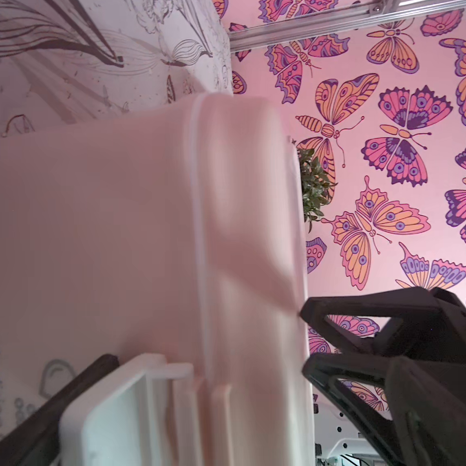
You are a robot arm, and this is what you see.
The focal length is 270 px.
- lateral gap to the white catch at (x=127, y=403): Left by 0.033 m.
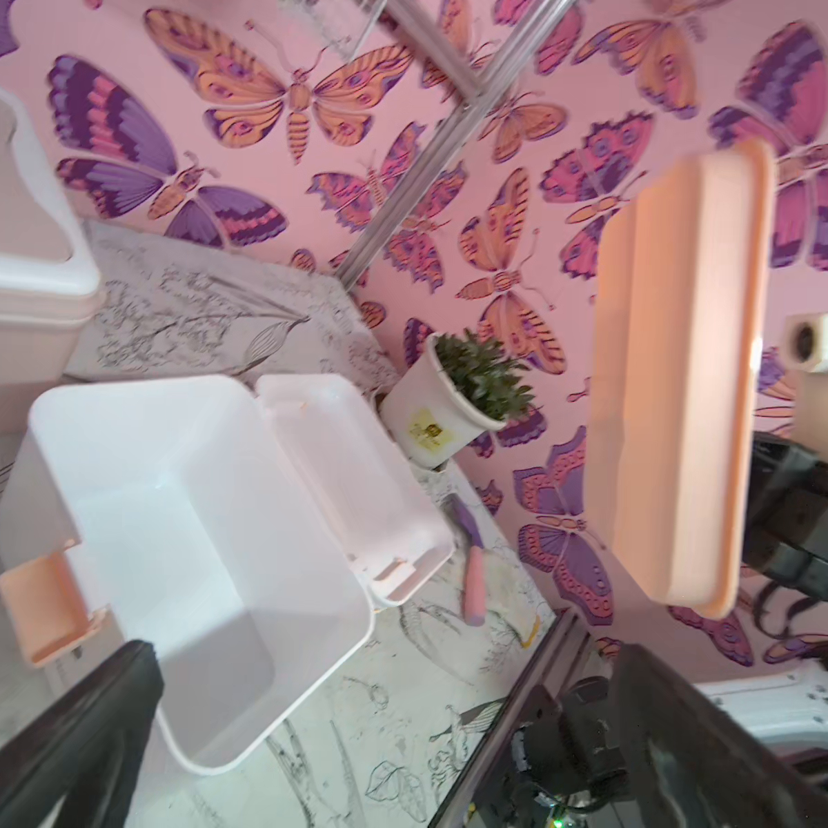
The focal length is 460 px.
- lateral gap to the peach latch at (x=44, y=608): Left by 0.165 m.
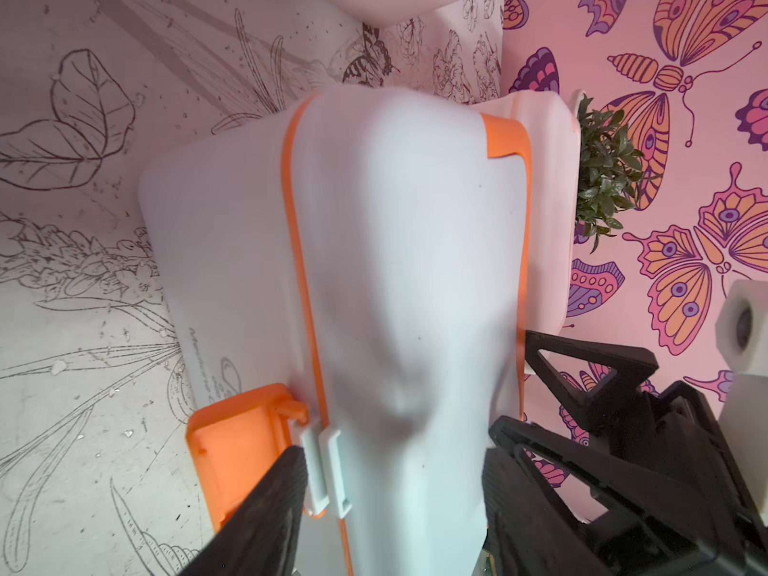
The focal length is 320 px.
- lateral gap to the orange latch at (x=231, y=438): Left by 0.051 m.
